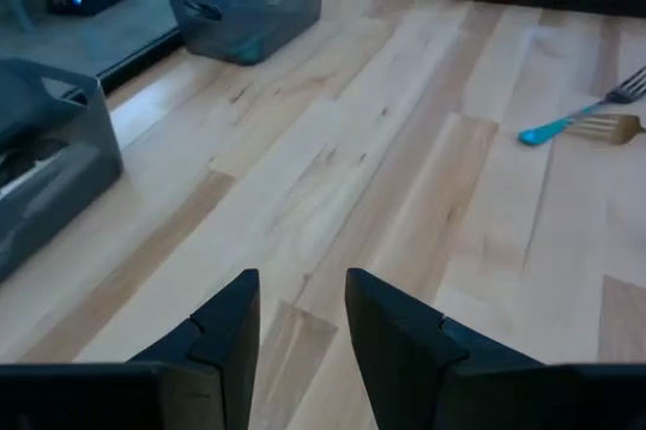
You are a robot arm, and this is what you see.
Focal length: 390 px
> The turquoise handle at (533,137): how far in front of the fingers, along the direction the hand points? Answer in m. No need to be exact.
0.25 m ahead.
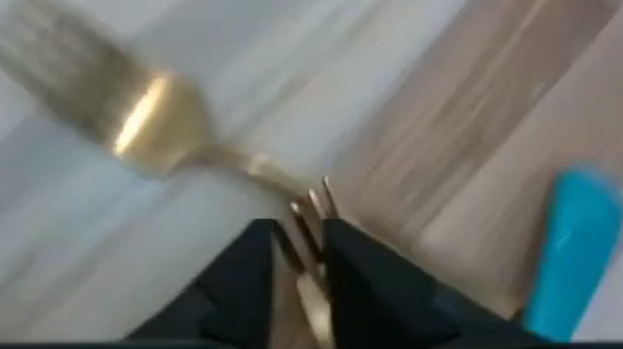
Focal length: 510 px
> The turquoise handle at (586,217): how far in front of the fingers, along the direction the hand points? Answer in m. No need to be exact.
0.02 m ahead.
